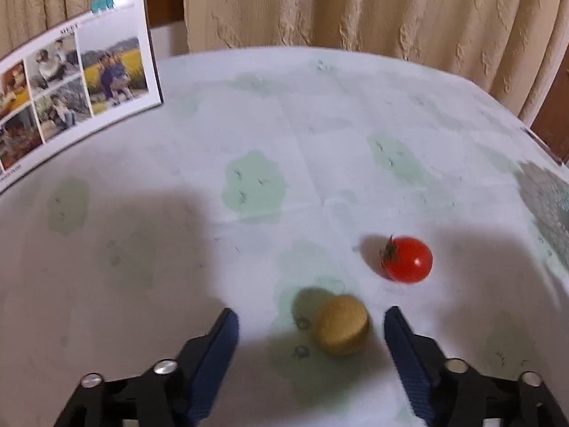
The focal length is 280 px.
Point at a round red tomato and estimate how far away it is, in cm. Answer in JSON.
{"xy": [407, 259], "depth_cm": 13.6}
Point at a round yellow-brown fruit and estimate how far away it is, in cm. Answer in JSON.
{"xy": [342, 328], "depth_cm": 11.0}
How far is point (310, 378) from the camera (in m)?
0.114
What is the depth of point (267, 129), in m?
0.226
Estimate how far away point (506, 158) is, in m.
0.264
